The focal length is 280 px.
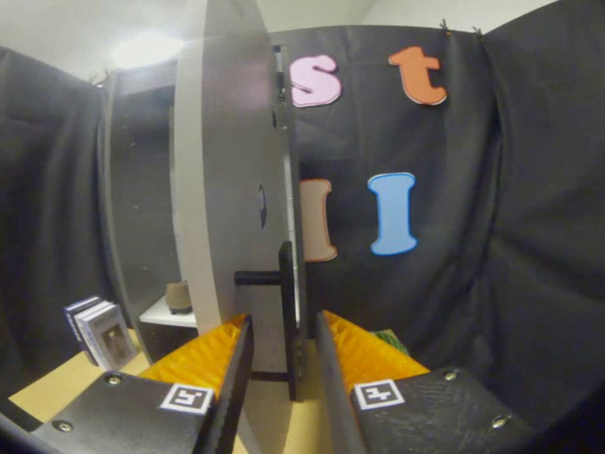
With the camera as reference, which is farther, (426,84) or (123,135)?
(426,84)

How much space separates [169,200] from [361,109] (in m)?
0.70

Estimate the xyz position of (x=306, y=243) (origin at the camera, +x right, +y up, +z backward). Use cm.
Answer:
(1.5, -6.7, -94.4)

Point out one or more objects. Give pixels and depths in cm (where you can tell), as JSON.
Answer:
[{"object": "dark shoe cabinet", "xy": [142, 187], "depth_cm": 56.8}, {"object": "pale shelf", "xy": [166, 312], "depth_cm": 53.6}, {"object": "tall pale grey cabinet door", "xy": [223, 179]}, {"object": "light wooden table", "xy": [75, 383]}]

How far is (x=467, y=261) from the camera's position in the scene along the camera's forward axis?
34.25 inches

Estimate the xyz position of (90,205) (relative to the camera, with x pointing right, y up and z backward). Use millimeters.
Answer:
(-853, 81, -885)

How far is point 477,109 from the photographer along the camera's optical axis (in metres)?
0.77

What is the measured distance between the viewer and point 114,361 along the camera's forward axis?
63.0 cm

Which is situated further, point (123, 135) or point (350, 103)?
point (350, 103)

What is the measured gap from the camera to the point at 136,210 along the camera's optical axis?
54.3 centimetres

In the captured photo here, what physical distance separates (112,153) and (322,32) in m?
0.92

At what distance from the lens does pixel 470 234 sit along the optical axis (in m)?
0.85

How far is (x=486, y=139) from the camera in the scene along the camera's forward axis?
0.77m

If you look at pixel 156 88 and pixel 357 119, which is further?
pixel 357 119

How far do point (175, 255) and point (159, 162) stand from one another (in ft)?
0.96

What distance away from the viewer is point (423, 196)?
870mm

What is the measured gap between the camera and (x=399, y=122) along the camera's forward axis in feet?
2.76

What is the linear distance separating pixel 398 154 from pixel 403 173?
0.07 meters
